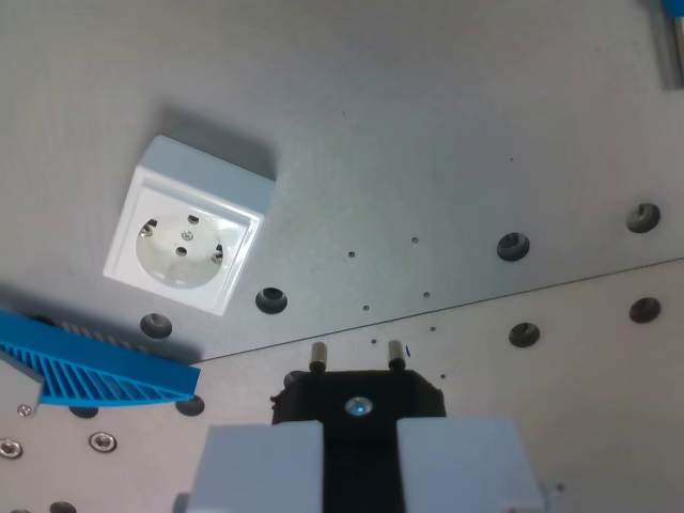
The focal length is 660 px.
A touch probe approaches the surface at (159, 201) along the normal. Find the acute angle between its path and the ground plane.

84°

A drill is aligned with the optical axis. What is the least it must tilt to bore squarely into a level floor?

27°

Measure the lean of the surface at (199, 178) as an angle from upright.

0°

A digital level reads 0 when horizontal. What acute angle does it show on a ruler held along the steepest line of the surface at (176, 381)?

89°

